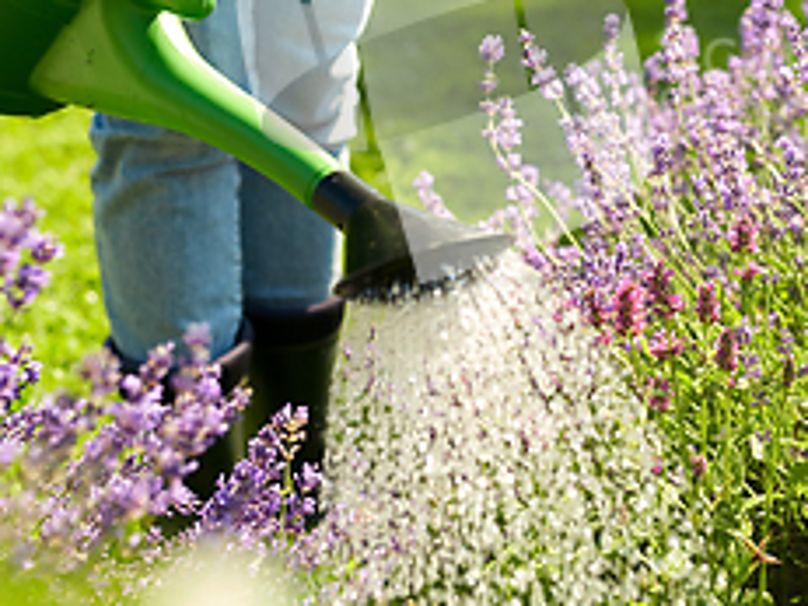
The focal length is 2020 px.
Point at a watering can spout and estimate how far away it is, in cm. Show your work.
Pixel: (243, 127)
Endpoints: (78, 8), (452, 278)
Size in the image = √((452 − 78)² + (278 − 8)²) = 461 px
Real size ≈ 31.7 cm
Distance from the camera = focal length × real size / size in the image = 2020 × 31.7 / 461 = 138.9 cm
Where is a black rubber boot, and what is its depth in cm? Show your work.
Pixel: (239, 429)
Endpoints: (204, 502), (246, 324)
Size in the image = √((246 − 204)² + (502 − 324)²) = 183 px
Real size ≈ 14.6 cm
Distance from the camera = focal length × real size / size in the image = 2020 × 14.6 / 183 = 161.2 cm
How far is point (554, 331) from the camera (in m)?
1.550
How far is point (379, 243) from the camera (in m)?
1.310
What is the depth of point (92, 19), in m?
1.417
